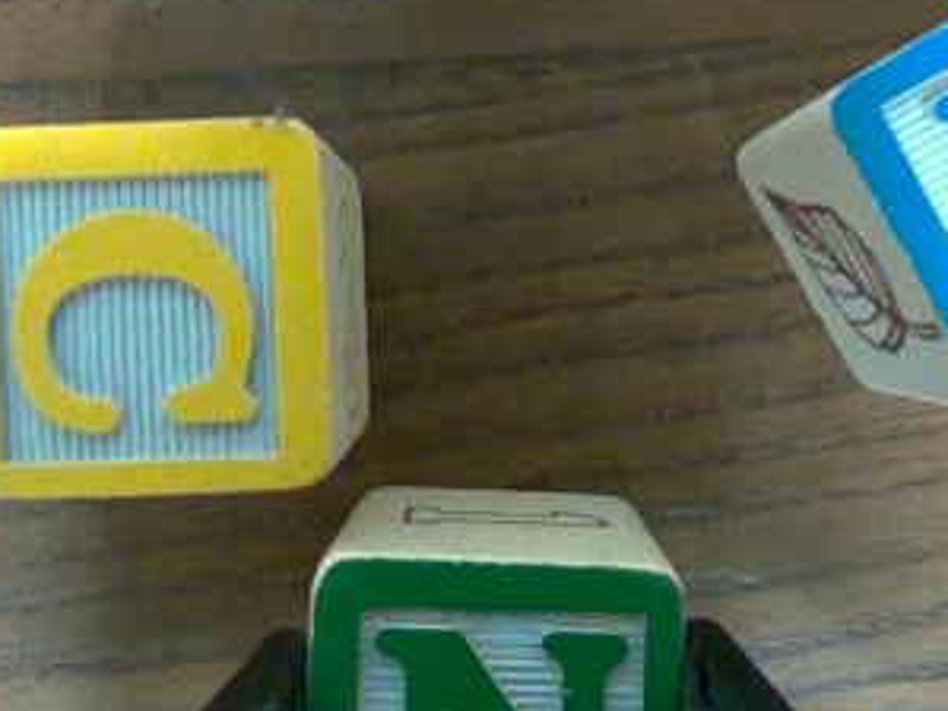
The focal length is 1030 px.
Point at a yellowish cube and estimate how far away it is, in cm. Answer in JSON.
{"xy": [160, 261], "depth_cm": 8.1}
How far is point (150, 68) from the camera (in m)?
0.111
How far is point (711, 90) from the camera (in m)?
0.111
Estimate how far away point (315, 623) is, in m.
0.081
